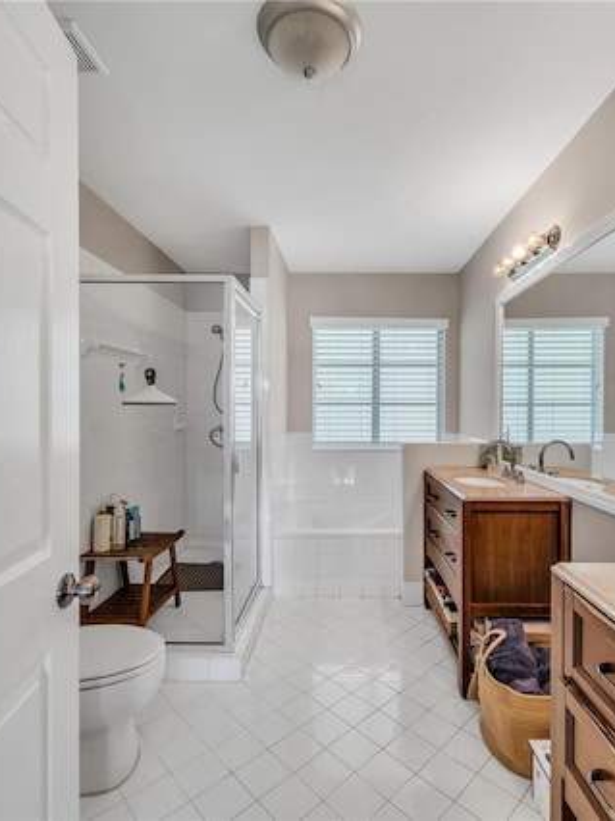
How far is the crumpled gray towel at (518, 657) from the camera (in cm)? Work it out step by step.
Edge pixels: (518, 619), (518, 692)
Real size ≈ 27.9 cm
Size in the image = 692 − 619 = 73 px
Focal length ≈ 470 px
Depth = focal length × real size ÷ size in the image = 470 × 27.9 ÷ 73 = 179.6 cm
